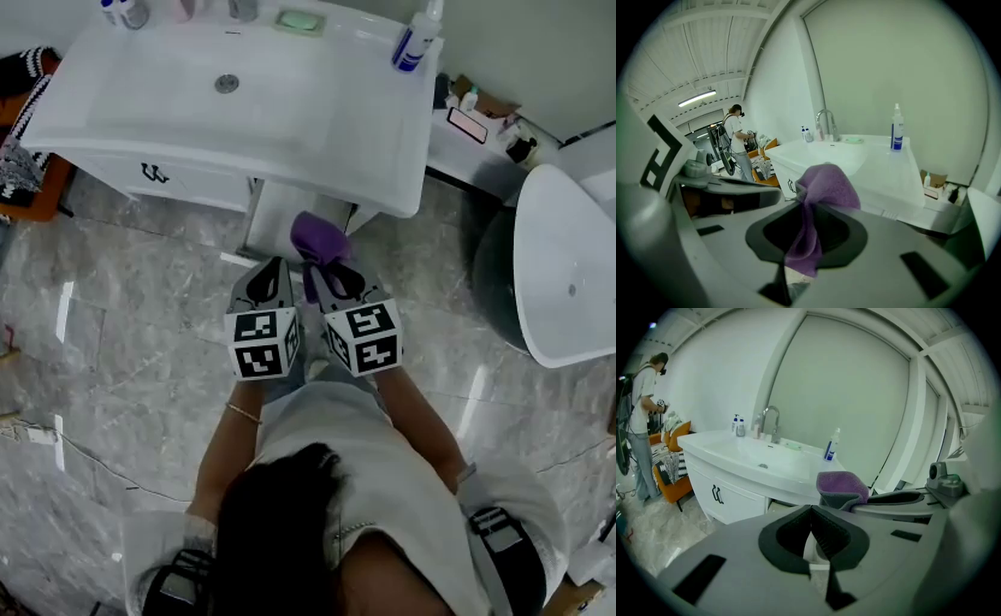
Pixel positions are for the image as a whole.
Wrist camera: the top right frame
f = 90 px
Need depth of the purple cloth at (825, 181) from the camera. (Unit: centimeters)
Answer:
10.9 cm
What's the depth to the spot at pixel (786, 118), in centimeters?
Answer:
125.0 cm
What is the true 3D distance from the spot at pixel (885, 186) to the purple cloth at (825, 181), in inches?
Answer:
7.8 in
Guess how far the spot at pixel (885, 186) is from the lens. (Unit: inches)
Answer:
7.4 in
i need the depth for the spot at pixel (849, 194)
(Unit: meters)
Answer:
0.109 m
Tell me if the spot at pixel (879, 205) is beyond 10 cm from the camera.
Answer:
yep
